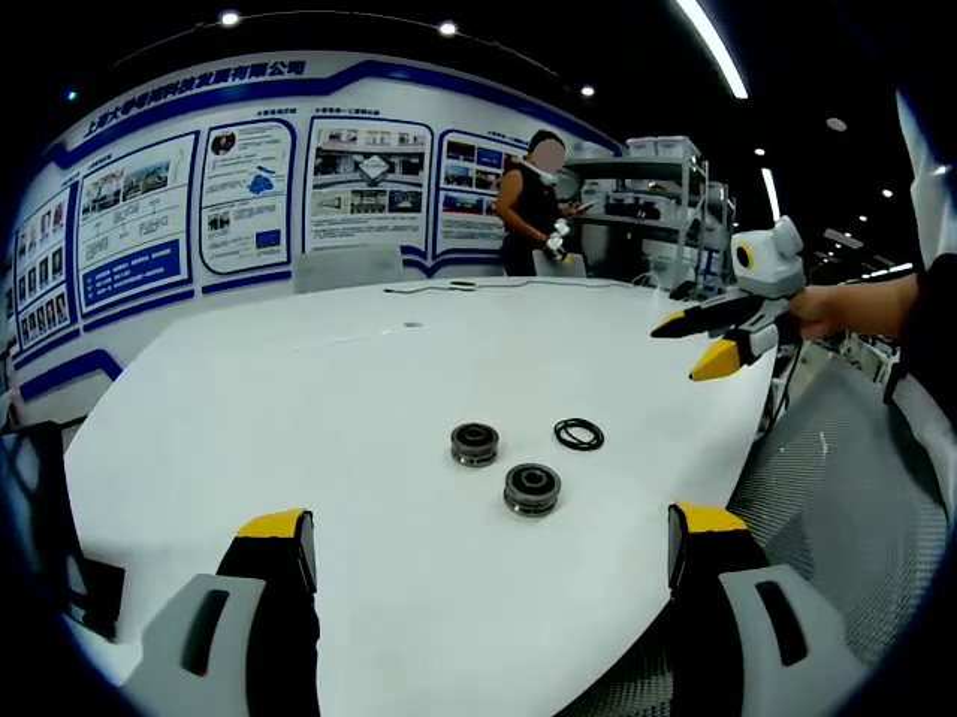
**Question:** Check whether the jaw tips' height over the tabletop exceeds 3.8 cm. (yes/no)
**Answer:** Yes.

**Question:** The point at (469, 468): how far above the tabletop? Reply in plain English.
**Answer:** The point at (469, 468) is 0.0 cm above the tabletop.

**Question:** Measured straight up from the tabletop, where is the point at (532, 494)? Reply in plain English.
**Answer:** Measured up from the tabletop, the point at (532, 494) is at 1.9 cm.

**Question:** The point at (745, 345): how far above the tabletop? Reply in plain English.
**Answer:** The point at (745, 345) is 13.0 cm above the tabletop.

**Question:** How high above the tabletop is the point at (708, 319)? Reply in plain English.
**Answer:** Measured up from the tabletop, the point at (708, 319) is at 13.0 cm.

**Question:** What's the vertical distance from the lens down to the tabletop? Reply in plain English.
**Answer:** The camera is 18.2 cm above the tabletop.

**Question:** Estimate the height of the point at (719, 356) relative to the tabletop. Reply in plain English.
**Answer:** Measured up from the tabletop, the point at (719, 356) is at 11.6 cm.

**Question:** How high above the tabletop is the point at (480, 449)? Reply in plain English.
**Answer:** The point at (480, 449) is 1.8 cm above the tabletop.

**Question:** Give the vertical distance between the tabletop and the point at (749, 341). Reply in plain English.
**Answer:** Measured up from the tabletop, the point at (749, 341) is at 13.3 cm.

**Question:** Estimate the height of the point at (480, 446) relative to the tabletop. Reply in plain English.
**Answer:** Measured up from the tabletop, the point at (480, 446) is at 1.9 cm.

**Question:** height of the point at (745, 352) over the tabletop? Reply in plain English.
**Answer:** Relative to the tabletop, the height of the point at (745, 352) is 12.4 cm.

